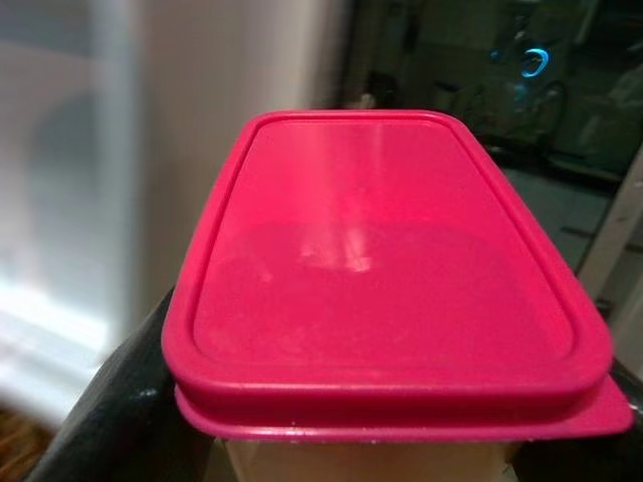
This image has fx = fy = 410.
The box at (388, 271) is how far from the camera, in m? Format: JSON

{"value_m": 0.06}

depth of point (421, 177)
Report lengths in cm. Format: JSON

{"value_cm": 8}

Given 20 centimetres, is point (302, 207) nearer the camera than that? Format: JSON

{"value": true}

